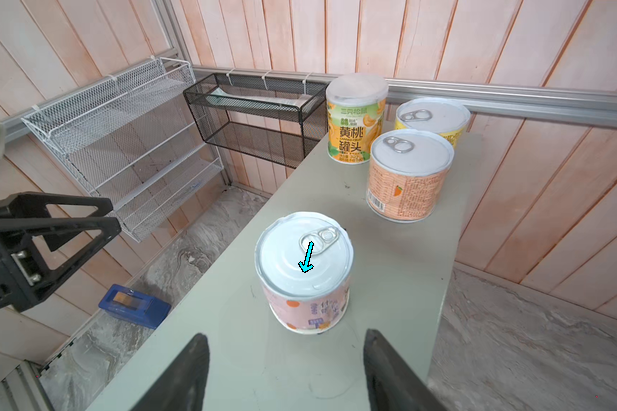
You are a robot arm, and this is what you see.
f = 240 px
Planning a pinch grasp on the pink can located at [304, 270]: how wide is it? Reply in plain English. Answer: Edge to edge, the pink can located at [304, 270] spans 0.067 metres.
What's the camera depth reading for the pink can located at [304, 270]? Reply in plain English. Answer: The scene depth at the pink can located at [304, 270] is 0.172 metres.
